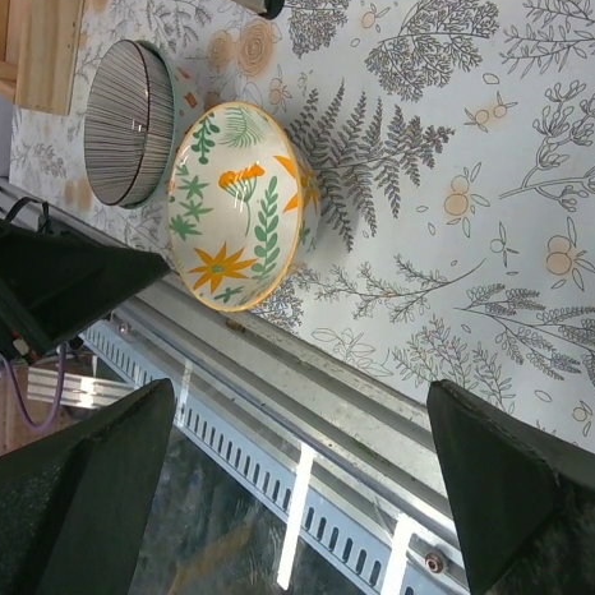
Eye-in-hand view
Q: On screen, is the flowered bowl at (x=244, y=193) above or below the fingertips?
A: Above.
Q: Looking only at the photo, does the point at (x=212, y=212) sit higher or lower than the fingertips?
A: Higher.
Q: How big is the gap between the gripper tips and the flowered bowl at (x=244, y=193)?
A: Roughly 22.0cm.
